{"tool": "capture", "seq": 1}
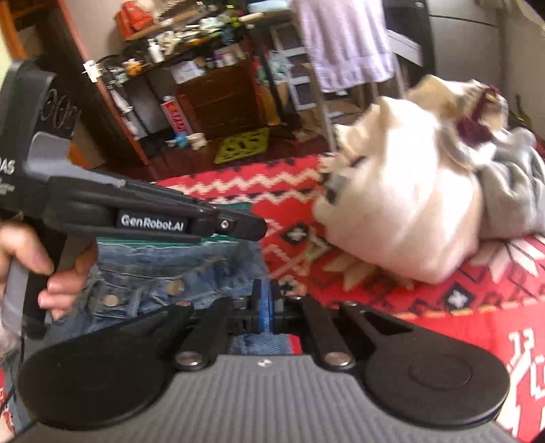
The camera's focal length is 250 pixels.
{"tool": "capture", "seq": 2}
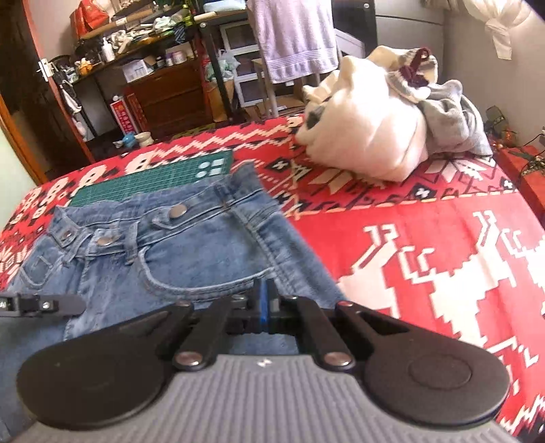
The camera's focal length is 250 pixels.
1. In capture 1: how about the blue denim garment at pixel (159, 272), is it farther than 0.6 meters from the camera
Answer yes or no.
no
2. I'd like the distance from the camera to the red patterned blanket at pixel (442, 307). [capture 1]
About 0.146 meters from the camera.
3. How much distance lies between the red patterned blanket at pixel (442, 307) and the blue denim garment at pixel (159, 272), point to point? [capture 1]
Around 0.263 meters.
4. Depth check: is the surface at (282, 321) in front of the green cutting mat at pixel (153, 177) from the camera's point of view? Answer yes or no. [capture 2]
yes
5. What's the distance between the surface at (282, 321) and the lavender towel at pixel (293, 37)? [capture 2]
Roughly 0.953 meters in a straight line.
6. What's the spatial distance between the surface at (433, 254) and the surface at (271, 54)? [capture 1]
They're about 1.651 meters apart.
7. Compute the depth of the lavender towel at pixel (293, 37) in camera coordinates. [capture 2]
Maybe 0.727 meters.
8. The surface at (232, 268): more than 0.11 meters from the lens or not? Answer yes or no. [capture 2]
yes
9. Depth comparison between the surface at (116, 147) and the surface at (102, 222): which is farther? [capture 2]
The surface at (116, 147) lies farther out.
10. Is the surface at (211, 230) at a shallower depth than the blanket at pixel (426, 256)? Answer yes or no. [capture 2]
no
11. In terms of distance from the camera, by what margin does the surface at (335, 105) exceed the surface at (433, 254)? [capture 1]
1.321 meters more distance.
